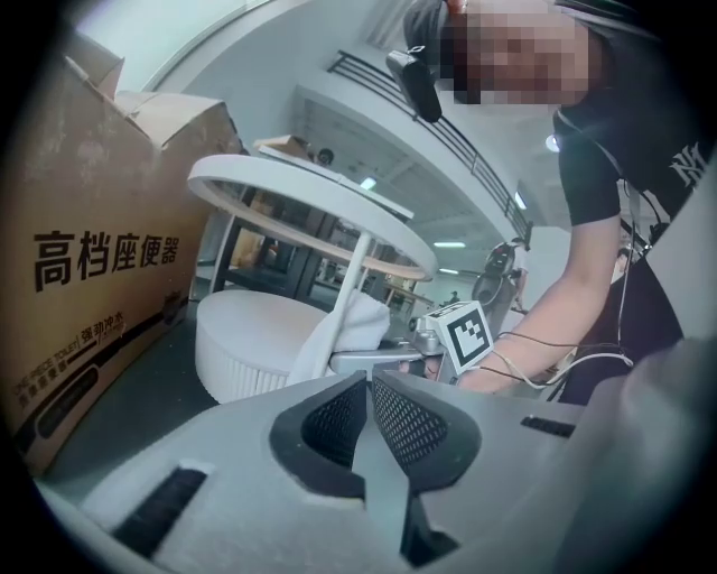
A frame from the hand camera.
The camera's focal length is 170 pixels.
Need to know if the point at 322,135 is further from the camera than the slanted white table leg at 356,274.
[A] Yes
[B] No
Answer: A
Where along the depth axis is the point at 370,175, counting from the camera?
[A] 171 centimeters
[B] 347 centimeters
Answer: B
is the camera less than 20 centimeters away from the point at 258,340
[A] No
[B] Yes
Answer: A
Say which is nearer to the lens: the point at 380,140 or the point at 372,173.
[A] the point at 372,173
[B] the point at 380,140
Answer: B
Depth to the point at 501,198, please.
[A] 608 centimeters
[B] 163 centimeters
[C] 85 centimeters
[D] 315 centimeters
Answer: D
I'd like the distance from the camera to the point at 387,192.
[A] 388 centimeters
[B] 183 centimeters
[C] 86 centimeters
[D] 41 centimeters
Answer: A
